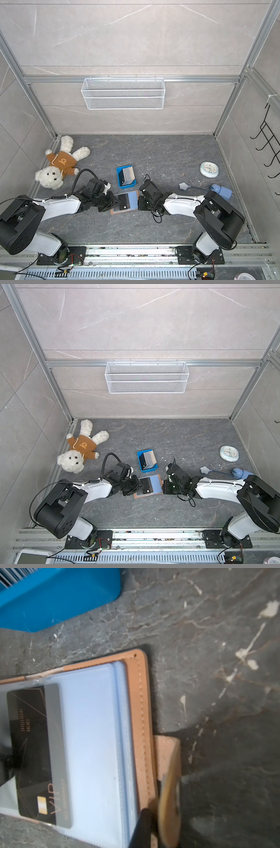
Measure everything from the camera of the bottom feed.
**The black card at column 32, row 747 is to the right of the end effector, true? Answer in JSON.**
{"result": false}

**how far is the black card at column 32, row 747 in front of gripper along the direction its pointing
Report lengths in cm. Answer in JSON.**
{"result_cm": 4.1}

